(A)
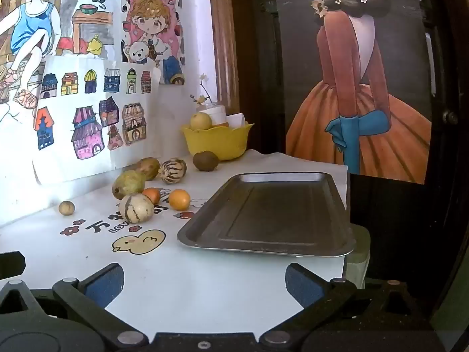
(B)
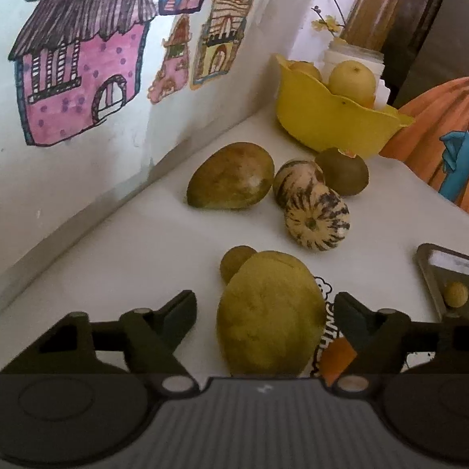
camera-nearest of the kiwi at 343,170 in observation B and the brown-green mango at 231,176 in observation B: brown-green mango
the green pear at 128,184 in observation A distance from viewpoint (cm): 42
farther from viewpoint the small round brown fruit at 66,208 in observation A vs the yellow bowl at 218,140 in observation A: yellow bowl
